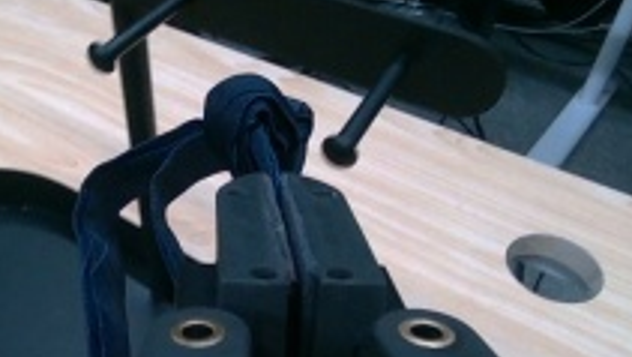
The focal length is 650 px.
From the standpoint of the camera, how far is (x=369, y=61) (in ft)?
0.582

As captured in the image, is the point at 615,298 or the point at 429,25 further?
the point at 615,298

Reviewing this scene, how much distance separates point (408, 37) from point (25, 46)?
0.433m

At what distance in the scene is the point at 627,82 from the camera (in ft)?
5.794

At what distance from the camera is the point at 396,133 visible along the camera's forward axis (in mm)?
452

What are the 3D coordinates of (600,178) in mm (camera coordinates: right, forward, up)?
(590, 1469, -2)

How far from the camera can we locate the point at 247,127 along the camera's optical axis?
0.143 meters

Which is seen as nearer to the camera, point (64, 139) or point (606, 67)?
point (64, 139)

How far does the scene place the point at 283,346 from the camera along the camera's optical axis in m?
0.081

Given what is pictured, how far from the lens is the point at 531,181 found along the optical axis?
0.424 metres

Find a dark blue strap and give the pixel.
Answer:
(118,241)

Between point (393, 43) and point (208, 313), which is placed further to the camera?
point (393, 43)

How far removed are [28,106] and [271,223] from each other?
0.408m

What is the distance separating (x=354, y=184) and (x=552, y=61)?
155.8 centimetres

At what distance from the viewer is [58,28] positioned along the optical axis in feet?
1.748

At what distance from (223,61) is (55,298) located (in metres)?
0.250

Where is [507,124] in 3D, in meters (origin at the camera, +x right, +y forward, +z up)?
(0.437, 1.601, 0.123)

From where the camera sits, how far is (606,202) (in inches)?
16.34
